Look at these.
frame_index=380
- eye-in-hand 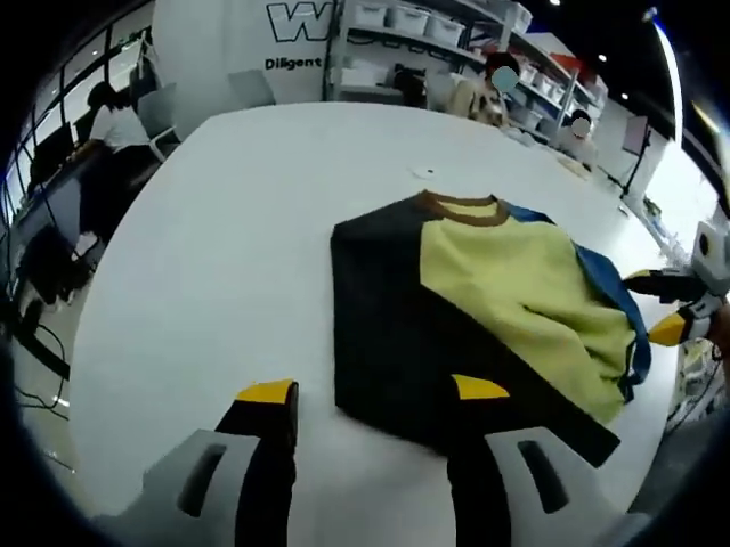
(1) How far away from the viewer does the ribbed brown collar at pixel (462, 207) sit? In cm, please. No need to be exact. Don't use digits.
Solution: twenty-eight centimetres
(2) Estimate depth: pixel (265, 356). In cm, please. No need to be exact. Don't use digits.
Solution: fourteen centimetres
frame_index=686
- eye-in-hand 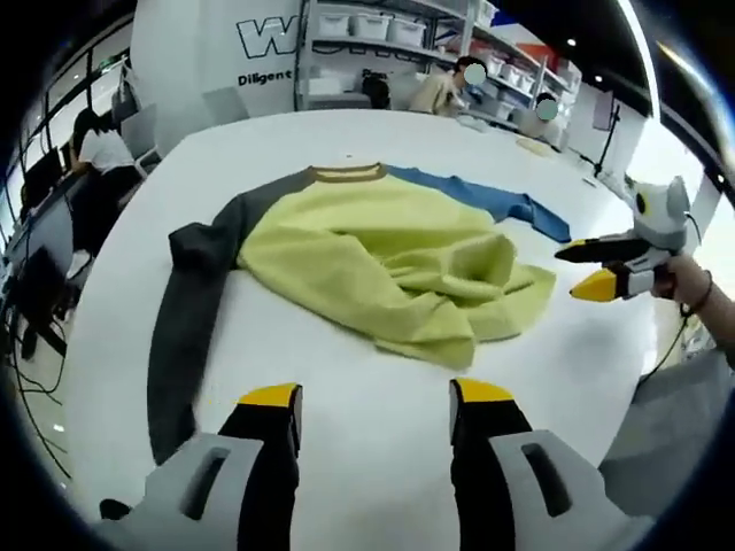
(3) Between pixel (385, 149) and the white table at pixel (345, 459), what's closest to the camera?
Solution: the white table at pixel (345, 459)
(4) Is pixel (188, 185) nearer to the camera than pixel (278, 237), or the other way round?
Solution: pixel (278, 237)
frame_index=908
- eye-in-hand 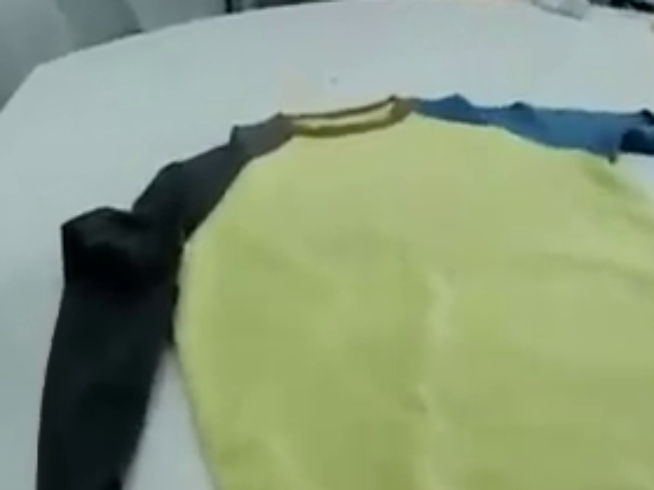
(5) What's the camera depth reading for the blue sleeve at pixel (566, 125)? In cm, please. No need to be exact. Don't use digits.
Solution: forty-five centimetres
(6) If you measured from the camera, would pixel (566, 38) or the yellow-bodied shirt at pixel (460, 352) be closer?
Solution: the yellow-bodied shirt at pixel (460, 352)
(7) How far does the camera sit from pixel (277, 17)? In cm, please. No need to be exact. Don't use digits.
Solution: ninety-two centimetres
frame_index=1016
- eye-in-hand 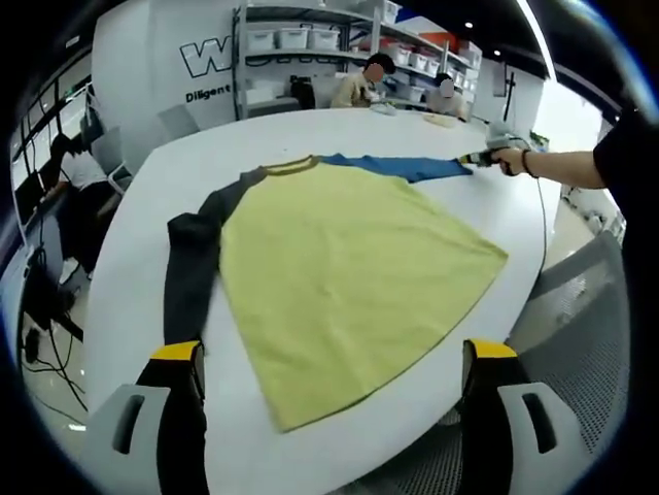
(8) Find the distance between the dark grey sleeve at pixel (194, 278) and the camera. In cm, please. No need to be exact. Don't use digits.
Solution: twenty-two centimetres
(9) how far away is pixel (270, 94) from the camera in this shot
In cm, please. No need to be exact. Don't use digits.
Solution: one hundred sixty-three centimetres
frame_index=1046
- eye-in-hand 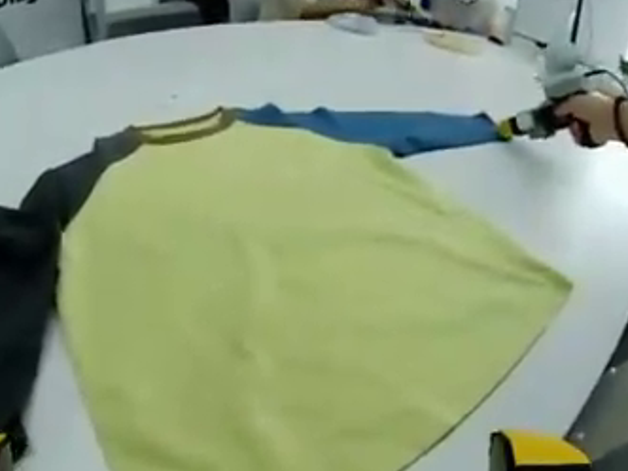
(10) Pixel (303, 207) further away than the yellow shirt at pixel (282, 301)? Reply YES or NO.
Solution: YES
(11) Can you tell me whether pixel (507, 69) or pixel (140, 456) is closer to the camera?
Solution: pixel (140, 456)
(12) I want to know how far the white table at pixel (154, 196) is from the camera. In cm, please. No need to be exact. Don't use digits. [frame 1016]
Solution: thirty-six centimetres
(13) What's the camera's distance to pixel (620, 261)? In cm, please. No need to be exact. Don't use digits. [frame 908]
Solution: twenty-eight centimetres
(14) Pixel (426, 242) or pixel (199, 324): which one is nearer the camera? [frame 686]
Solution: pixel (199, 324)
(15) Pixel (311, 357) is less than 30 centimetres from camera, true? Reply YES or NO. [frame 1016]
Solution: YES
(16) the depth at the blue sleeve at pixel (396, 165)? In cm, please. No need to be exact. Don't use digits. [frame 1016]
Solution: forty-six centimetres
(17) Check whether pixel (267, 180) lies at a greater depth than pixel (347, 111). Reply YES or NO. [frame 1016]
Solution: NO
